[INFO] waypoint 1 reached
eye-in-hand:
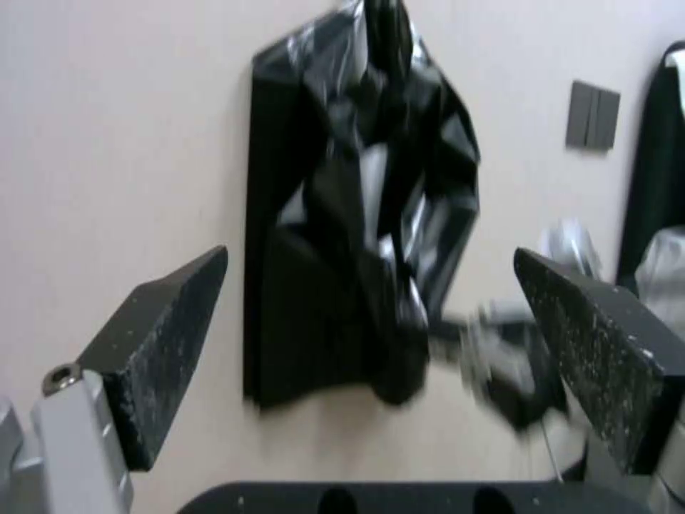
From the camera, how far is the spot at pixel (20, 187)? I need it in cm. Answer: 26.3
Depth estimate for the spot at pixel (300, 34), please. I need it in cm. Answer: 34.0
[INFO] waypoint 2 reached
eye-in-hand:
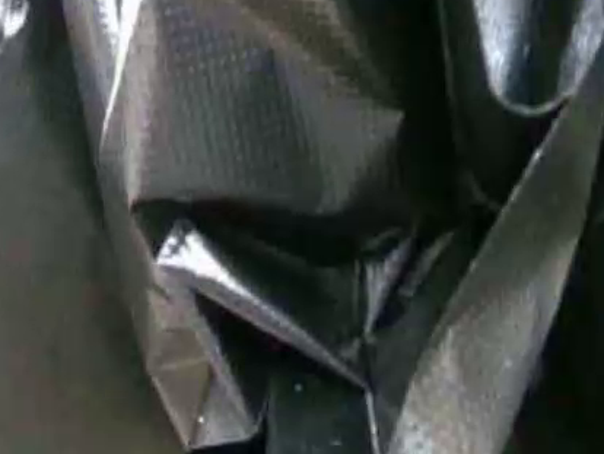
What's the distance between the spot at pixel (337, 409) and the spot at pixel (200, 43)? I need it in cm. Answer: 4.2
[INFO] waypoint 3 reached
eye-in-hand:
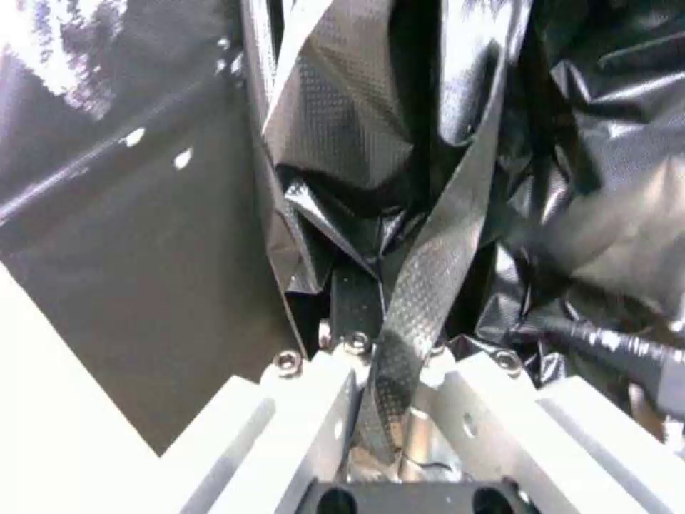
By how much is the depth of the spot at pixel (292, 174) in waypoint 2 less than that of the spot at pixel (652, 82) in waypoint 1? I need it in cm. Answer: 64.7
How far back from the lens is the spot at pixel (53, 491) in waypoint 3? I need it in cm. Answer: 11.8
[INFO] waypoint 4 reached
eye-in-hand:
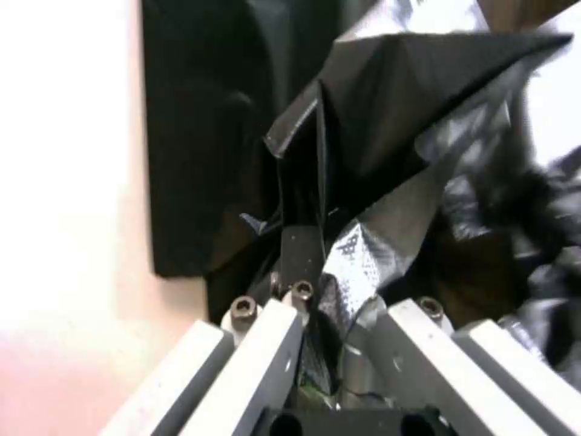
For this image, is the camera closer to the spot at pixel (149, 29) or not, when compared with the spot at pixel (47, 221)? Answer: yes
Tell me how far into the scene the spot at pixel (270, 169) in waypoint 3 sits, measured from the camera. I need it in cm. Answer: 9.6
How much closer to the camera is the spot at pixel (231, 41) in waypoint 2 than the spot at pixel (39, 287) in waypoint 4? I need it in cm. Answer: 24.2
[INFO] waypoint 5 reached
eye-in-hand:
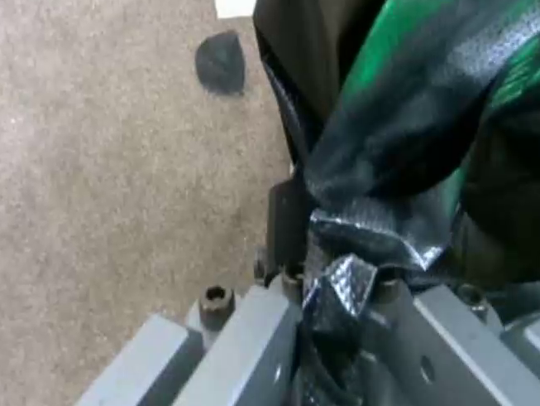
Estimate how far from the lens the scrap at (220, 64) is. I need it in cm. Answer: 41.7
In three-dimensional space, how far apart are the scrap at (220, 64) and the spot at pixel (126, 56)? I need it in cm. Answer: 9.4
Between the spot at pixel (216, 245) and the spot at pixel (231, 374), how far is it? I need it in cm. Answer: 28.7
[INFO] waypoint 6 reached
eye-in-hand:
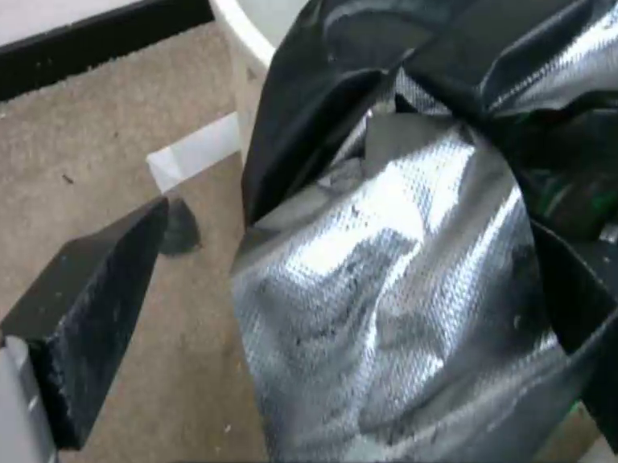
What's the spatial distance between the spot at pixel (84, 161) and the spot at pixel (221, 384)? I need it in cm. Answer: 27.7
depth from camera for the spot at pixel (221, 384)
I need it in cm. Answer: 37.2
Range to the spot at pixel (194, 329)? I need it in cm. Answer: 39.5
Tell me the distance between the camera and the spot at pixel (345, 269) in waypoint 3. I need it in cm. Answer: 10.6
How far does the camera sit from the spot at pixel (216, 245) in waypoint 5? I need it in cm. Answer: 36.0
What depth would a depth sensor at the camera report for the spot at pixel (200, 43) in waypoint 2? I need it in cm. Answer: 9.2
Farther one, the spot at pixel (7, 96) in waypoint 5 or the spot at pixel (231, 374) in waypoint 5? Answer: spot at pixel (7, 96) in waypoint 5
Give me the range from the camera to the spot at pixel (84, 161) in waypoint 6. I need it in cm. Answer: 46.9
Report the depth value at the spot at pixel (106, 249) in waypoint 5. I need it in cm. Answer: 34.6
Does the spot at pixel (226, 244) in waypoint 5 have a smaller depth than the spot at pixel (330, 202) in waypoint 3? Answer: no
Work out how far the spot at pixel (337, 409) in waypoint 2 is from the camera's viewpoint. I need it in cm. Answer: 10.0
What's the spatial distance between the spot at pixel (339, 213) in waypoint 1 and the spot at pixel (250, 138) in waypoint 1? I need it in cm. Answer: 10.2
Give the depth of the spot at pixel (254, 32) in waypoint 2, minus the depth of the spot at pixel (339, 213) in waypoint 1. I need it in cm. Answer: -25.5
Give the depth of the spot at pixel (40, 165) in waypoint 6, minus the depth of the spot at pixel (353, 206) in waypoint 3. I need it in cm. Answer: 35.9
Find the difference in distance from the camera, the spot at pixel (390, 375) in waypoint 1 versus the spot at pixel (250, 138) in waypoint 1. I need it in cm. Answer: 8.1
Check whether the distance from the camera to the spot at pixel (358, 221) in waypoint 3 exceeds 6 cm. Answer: yes
